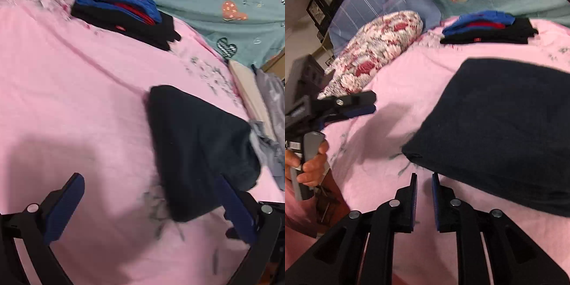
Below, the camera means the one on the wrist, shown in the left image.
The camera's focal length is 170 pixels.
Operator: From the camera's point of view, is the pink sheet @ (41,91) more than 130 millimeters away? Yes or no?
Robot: Yes
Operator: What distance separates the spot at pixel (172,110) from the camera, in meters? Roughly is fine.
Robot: 0.21 meters
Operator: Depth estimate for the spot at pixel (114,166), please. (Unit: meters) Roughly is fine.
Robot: 0.17 meters
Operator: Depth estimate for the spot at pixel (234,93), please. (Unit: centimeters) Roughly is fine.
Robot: 60 centimeters
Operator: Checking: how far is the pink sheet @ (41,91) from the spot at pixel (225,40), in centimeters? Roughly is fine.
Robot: 89 centimeters
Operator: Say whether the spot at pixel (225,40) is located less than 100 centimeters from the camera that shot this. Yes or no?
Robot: Yes
